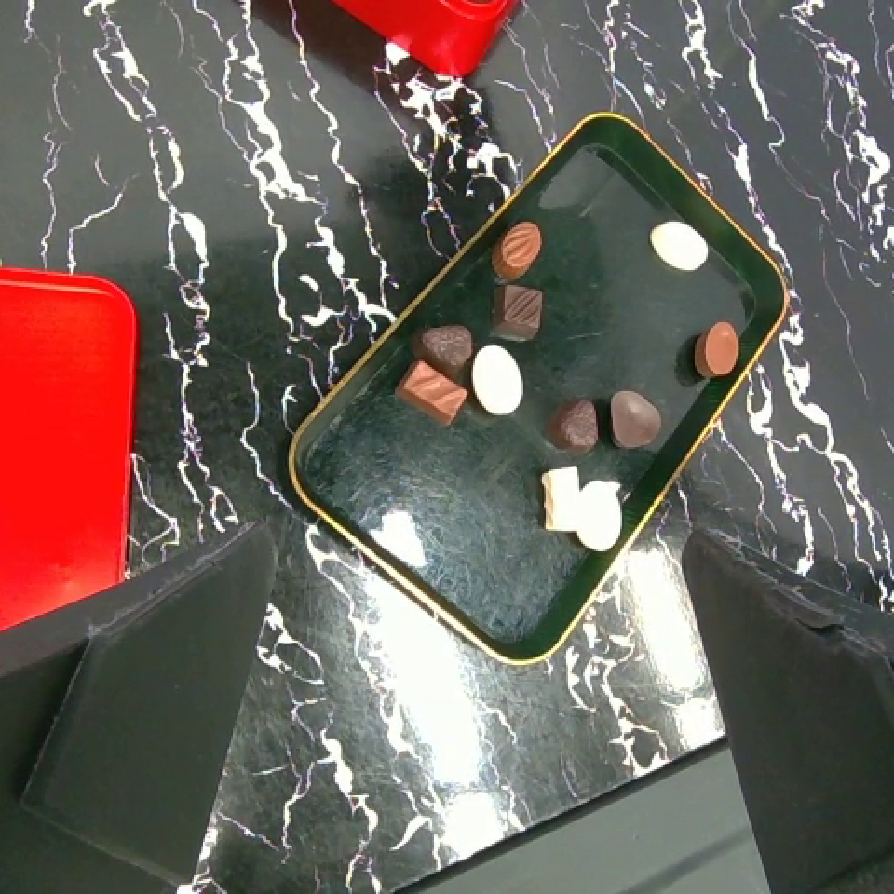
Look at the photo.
Question: How far in the gripper's pointing direction does the tray located at <442, 503> lie beyond the fingertips?
[A] 85.4 cm
[B] 16.0 cm
[C] 27.9 cm
[D] 48.8 cm
Answer: B

Question: How far do the arm's fingertips sit from the chocolate located at <425, 390>?
[A] 41.8 cm
[B] 25.6 cm
Answer: B

Question: Tell me the sideways offset of the tray located at <442, 503> relative to the end effector.
[A] 2.5 cm left
[B] 2.5 cm right
Answer: A

